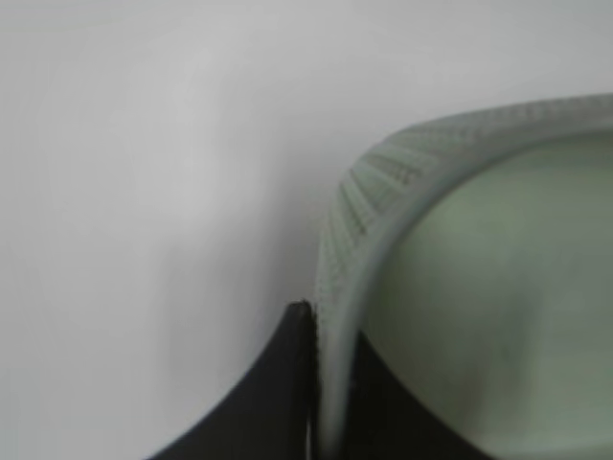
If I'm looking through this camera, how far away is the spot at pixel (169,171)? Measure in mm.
226 millimeters

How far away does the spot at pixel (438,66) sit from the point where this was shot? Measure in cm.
22.5 centimeters

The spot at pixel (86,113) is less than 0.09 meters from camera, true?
no

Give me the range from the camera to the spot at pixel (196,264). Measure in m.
0.232 meters

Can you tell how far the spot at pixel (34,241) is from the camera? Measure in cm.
22.8 centimeters

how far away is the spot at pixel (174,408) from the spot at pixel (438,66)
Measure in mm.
214 millimeters

